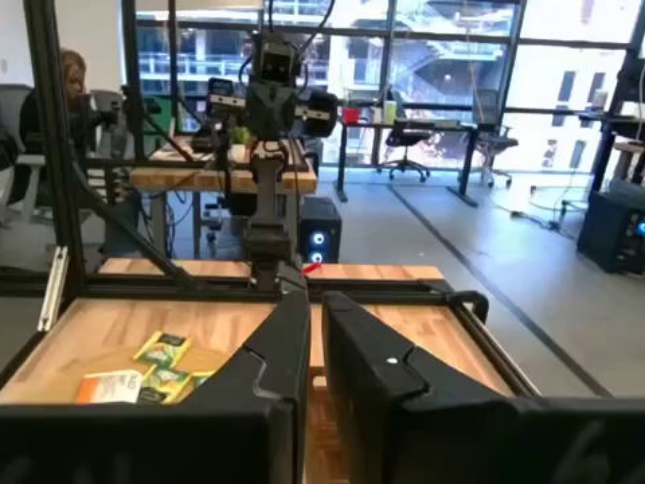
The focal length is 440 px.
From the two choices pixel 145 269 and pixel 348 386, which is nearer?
pixel 348 386

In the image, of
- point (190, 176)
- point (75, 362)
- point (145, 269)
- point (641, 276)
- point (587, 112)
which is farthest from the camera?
point (587, 112)

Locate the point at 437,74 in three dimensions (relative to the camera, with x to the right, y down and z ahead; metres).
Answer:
(1.124, -1.658, 4.470)

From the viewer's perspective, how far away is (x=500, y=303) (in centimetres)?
274.7

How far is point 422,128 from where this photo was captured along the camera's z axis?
4.461 m

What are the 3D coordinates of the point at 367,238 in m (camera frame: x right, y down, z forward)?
(0.346, -0.027, 3.552)

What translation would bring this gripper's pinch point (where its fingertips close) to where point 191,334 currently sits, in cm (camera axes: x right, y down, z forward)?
(-22.0, 13.5, 61.0)

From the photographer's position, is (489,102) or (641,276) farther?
(489,102)

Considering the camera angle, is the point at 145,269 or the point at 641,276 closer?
the point at 145,269

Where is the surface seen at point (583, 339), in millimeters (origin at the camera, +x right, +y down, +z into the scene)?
(1363, 512, 2429)

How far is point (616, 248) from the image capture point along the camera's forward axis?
126.63 inches

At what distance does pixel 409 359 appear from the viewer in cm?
7.4

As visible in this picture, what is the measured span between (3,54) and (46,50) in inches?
126.19

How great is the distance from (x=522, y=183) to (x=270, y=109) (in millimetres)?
4900

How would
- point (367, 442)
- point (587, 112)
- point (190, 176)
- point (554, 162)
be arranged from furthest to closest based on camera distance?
point (554, 162)
point (587, 112)
point (190, 176)
point (367, 442)

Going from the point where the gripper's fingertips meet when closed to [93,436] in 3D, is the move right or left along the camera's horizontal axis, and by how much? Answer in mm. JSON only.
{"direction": "left", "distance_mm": 19}

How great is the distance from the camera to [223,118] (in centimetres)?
59.3

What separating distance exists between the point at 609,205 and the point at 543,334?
1398 mm

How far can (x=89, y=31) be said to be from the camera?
336.3 centimetres

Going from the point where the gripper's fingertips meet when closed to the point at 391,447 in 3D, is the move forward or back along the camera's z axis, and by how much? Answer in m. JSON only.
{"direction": "back", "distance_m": 0.043}

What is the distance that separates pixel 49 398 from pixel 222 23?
376.1 cm

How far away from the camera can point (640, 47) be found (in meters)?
4.605

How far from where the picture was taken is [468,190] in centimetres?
511.8

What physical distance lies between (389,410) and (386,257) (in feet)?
10.491

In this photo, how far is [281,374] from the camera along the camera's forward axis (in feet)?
0.216

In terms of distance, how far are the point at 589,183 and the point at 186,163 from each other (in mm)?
4064

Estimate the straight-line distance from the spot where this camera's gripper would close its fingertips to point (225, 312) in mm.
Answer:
718
